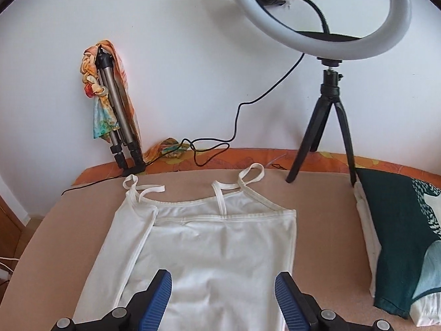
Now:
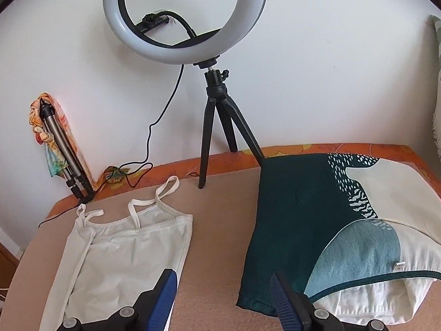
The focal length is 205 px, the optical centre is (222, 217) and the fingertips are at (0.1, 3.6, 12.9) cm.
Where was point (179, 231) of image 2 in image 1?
[284, 226]
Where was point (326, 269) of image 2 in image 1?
[425, 277]
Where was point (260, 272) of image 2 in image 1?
[390, 276]
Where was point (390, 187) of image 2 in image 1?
out of view
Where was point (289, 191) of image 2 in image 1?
[394, 207]
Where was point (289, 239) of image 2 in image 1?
[403, 250]
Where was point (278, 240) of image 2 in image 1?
[398, 250]
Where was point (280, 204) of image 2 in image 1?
[391, 218]
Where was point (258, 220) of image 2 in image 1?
[378, 230]
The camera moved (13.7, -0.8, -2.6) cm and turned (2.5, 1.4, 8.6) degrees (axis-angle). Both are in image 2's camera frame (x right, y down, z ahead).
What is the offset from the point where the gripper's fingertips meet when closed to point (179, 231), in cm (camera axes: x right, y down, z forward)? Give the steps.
In image 1: (284, 226)
Lens distortion: small
Without the rotation = (284, 226) rotated by (-2.5, -1.4, -8.6) degrees = (280, 226)
Parallax in x = 280 - 179 = 101 px
Pixels from centre = 280 - 222 = 58 px
Depth = (focal length * move right - pixels from centre * move ahead) / parallax = (205 * 13.7 - 58 * (-2.6)) / 101 = (2808.5 - (-150.8)) / 101 = 2959.3 / 101 = 29.3 cm
Right of the camera = (x - centre x) * depth / focal length = (179 - 222) * 29.3 / 205 = -6.1 cm
Down from the camera = (y - centre y) * depth / focal length = (231 - 217) * 29.3 / 205 = 2.0 cm
From the fingertips = (right, down, depth) - fingertips = (-6.1, 2.0, 29.3) - (0.1, 3.6, 12.9) = (-6.2, -1.6, 16.4) cm
If I closed now, would that point be between the fingertips? no
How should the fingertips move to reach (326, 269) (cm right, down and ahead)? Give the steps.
In image 1: (425, 277)
Lens distortion: too large to triangulate
Estimated depth: about 15.7 cm
Right of the camera: about 9.1 cm
Down from the camera: about 4.5 cm
From the fingertips = (right, down, depth) - fingertips = (9.1, 4.5, 15.7) - (0.1, 3.6, 12.9) = (9.0, 0.9, 2.8) cm
If I closed now, would that point be between the fingertips? no
